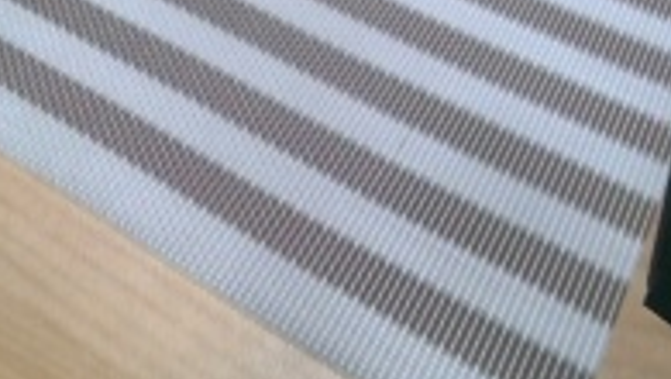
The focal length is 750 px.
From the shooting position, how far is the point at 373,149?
0.593 feet

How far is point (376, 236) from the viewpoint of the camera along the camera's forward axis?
0.560ft

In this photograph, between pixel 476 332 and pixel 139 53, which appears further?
pixel 139 53

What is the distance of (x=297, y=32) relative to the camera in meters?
0.19

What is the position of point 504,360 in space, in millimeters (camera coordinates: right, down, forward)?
(33, 34, 162)

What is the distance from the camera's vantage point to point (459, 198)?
17.8 centimetres

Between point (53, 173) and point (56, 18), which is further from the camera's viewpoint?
point (56, 18)

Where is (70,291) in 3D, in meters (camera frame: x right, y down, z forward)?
(-0.056, 0.022, 0.155)

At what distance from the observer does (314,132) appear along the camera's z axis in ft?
0.59

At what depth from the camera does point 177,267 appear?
6.33 inches

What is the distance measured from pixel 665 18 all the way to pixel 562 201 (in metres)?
0.07

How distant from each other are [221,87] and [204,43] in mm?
15

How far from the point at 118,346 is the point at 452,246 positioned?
7.5 centimetres

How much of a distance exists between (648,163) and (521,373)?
0.206 feet

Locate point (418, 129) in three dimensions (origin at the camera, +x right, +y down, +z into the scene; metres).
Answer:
(0.019, -0.015, 0.185)

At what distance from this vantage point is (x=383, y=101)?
18.7 centimetres

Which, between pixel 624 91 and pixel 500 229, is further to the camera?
pixel 624 91

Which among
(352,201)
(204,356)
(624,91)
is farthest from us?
(624,91)

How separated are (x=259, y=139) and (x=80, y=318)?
2.27 inches

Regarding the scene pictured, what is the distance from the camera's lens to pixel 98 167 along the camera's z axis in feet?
0.55

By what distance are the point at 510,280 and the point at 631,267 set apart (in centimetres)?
2.7

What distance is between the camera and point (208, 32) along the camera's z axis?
191 mm

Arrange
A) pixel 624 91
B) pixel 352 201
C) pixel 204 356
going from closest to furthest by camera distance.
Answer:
pixel 204 356 < pixel 352 201 < pixel 624 91
